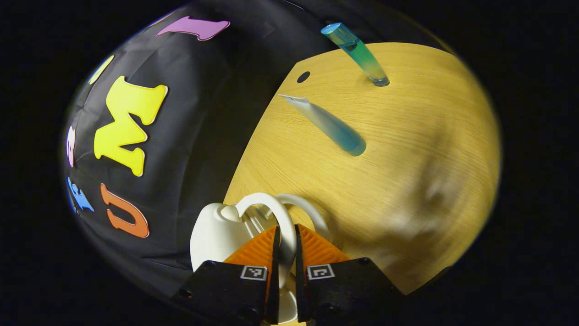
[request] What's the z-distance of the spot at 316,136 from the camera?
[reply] About 29.3 cm
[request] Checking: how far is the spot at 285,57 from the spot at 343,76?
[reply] About 28.8 cm
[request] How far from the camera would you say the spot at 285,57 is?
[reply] About 42.2 cm
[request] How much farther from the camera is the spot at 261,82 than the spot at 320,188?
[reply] About 17.9 cm
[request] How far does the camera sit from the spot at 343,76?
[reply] About 29.0 cm
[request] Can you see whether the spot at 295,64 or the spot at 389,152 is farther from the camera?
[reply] The spot at 295,64
